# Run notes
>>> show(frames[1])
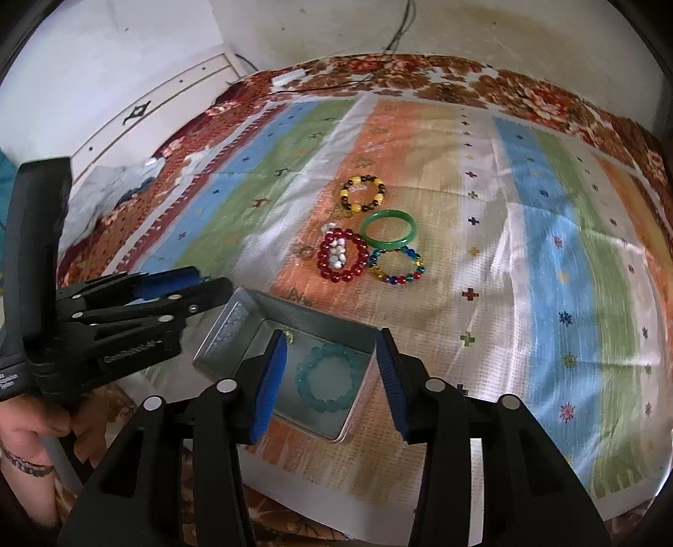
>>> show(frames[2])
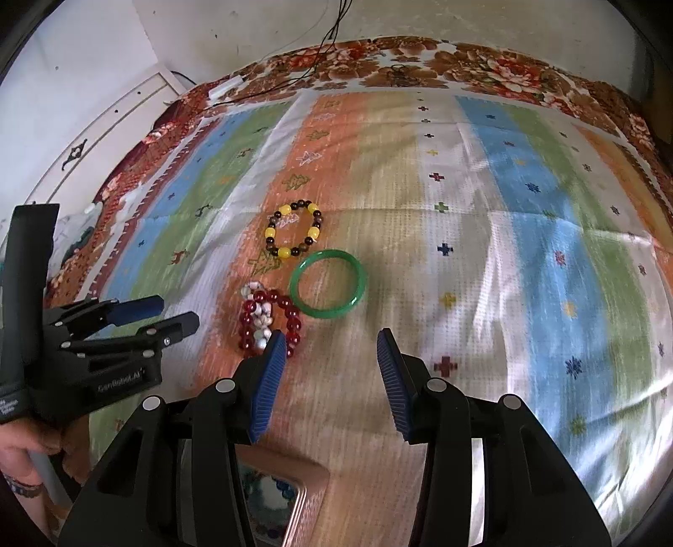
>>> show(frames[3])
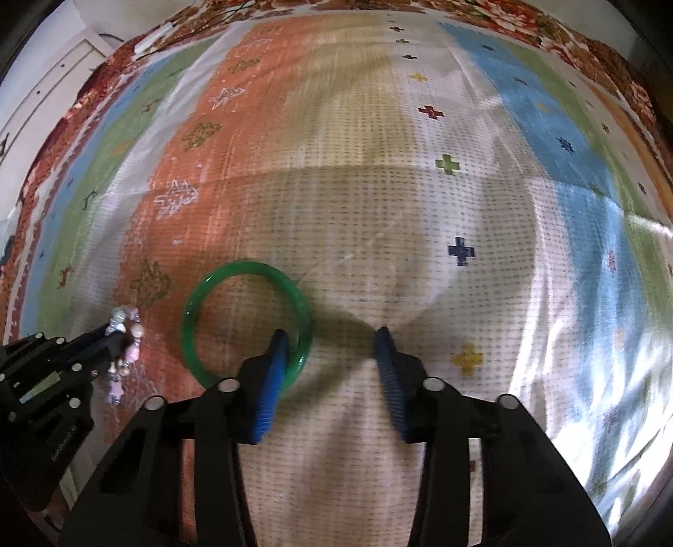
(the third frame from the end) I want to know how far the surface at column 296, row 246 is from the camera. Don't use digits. thirty-four centimetres
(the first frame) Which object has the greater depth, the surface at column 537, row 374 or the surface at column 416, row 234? the surface at column 416, row 234
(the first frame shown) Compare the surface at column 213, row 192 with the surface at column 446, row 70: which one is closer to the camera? the surface at column 213, row 192
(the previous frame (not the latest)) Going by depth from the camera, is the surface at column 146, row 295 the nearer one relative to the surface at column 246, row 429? no
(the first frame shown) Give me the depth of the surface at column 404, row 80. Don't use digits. sixty-six centimetres
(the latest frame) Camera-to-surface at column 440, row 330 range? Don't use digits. eleven centimetres
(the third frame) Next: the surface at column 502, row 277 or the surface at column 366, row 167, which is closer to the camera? the surface at column 502, row 277
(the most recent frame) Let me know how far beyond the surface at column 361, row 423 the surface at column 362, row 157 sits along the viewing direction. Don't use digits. four centimetres
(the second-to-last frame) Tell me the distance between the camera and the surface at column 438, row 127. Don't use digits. thirty-six centimetres
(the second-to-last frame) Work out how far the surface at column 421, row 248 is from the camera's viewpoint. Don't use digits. twenty-five centimetres
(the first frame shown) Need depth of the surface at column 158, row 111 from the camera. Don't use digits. sixty-nine centimetres
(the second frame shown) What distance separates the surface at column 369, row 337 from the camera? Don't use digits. twenty-one centimetres
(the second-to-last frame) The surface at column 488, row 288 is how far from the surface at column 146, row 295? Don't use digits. forty-one centimetres
